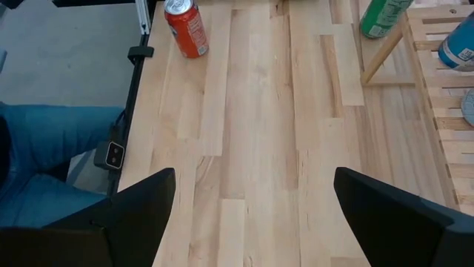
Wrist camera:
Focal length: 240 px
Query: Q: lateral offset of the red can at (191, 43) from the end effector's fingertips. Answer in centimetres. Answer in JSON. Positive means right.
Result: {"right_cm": -10.0}
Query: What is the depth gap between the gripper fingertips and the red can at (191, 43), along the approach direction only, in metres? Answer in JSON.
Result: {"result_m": 0.432}
